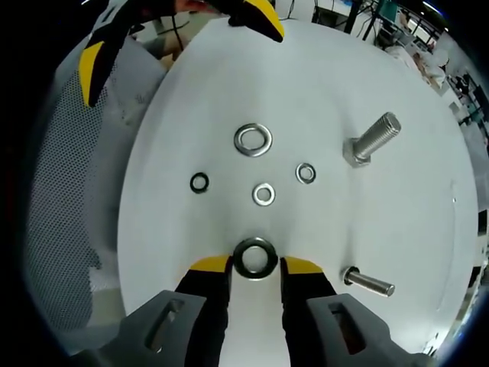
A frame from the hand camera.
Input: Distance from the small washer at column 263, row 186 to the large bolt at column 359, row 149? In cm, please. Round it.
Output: Straight line: 10 centimetres.
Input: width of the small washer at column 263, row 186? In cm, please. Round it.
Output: 2 centimetres
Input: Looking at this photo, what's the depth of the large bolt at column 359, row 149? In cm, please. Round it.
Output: 12 centimetres from the camera.
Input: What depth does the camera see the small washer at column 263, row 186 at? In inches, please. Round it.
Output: It's 5 inches away.
